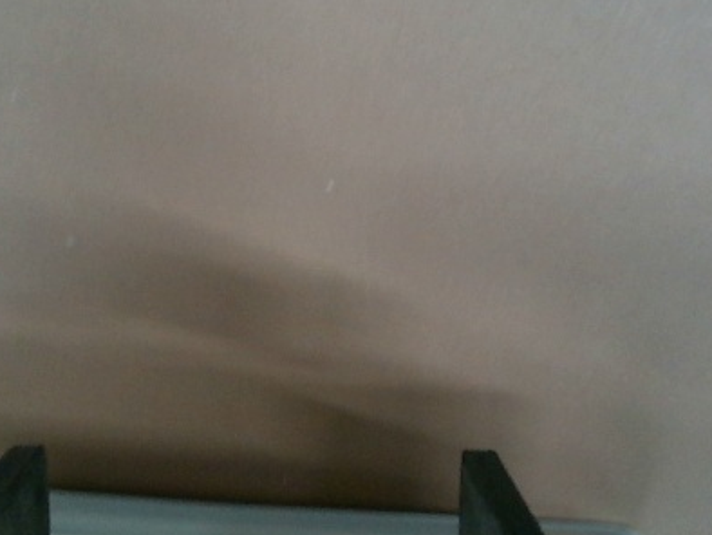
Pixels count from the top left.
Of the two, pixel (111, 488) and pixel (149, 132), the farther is pixel (111, 488).
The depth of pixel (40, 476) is 5.7 inches.
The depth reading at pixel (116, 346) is 8.7 inches.
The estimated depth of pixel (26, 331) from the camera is 8.6 inches.
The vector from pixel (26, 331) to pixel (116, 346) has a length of 1.2 inches.
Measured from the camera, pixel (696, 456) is 9.4 inches away.
